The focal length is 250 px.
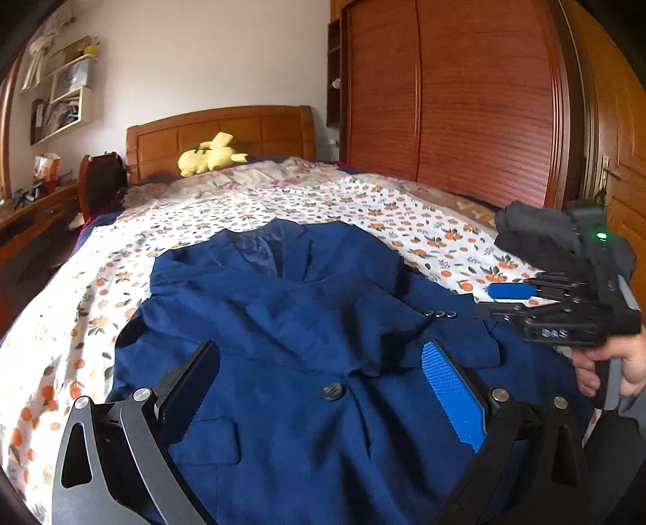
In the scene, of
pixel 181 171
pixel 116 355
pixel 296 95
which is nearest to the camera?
pixel 116 355

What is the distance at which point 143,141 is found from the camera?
1.286 meters

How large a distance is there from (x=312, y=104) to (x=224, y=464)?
7.539ft

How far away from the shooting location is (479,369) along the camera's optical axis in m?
0.201

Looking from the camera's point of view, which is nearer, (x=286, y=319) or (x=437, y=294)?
(x=286, y=319)

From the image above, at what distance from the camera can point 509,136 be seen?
601 millimetres

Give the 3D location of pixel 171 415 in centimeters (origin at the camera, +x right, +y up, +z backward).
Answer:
(-5.0, -4.7, -6.1)

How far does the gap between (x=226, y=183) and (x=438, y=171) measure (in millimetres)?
1129

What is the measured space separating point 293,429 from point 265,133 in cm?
195.8

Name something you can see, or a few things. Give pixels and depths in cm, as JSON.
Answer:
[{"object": "wooden headboard", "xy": [202, 124], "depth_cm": 144.7}, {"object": "dark blue suit jacket", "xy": [291, 323], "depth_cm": 24.7}, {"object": "yellow plush toy", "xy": [210, 156], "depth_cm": 141.0}, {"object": "wooden wardrobe", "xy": [452, 101], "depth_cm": 76.5}]

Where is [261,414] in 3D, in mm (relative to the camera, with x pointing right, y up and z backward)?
(-53, -126, -190)

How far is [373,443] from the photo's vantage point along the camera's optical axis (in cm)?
15.1

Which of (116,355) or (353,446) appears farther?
(116,355)

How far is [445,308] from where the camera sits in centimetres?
29.5

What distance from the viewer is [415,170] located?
111.1 centimetres

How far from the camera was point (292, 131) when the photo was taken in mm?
1753

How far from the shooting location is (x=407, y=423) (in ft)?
0.566

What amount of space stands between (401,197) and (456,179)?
0.363 meters
